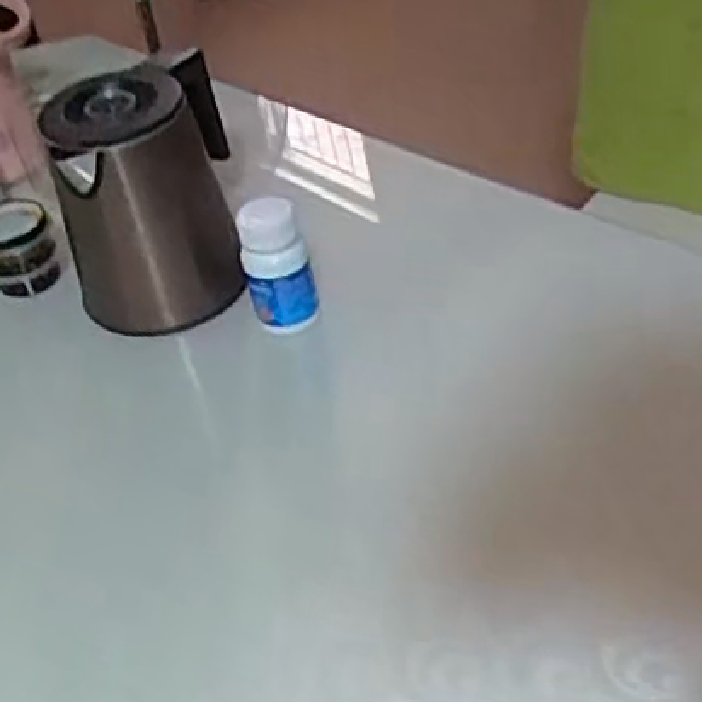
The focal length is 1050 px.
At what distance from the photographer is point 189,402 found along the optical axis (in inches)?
35.65

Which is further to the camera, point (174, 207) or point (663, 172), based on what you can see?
point (663, 172)

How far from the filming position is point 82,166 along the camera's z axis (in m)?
0.81

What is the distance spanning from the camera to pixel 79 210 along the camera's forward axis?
2.769 ft

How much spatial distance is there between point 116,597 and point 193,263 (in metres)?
0.29

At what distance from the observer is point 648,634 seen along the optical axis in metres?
0.60

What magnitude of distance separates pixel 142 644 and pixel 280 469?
268 millimetres

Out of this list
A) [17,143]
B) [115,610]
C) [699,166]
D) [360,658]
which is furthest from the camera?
[699,166]

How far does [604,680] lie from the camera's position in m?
0.59

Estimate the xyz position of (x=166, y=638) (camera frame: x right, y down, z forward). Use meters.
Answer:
(-0.115, 0.180, 0.663)

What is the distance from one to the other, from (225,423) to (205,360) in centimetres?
5.7

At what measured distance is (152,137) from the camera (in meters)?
0.82

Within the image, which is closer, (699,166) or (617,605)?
(617,605)

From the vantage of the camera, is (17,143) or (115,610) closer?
(115,610)

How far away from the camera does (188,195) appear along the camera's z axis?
850mm

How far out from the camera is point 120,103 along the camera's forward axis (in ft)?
2.81

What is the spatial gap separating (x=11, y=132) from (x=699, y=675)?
827 millimetres

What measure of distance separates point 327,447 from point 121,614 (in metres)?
0.26

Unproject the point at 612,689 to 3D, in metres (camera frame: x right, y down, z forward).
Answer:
(0.149, 0.193, 0.584)

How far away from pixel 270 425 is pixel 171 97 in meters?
0.28

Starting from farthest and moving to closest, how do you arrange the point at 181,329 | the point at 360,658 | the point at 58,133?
the point at 181,329
the point at 58,133
the point at 360,658

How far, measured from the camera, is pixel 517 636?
24.64 inches

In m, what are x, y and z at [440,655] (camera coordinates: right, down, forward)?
(0.053, 0.181, 0.618)
